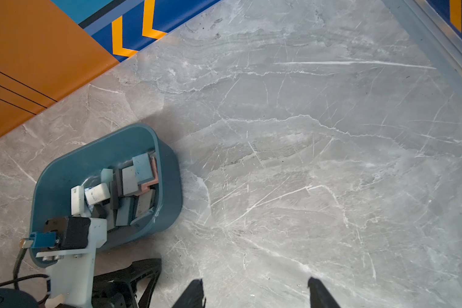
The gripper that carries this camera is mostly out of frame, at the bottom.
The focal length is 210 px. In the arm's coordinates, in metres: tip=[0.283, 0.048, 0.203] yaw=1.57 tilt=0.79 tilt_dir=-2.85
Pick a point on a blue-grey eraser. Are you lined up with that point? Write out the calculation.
Blue-grey eraser: at (141, 162)
Spot straight below the gripper: (297, 256)
Gap right in the picture ≈ -0.239 m
Gap up in the picture ≈ 0.130 m
Picture right, in the arm's axes = (cos(yaw), sin(yaw)) = (cos(1.57), sin(1.57)) = (0.001, 1.000)
Picture up, in the arm's axes = (-sin(yaw), cos(yaw)) = (-1.000, 0.001)
Move = gap right × picture right + gap up × picture up = -0.239 × (0.001, 1.000) + 0.130 × (-1.000, 0.001) = (-0.130, -0.239) m
Goal = tip + move = (0.283, 0.048) + (-0.130, -0.239) = (0.153, -0.191) m
Distance to move = √((-0.130)² + (-0.239)²) = 0.272 m
Lined up (within 0.02 m)? 0.272 ≥ 0.02, so no
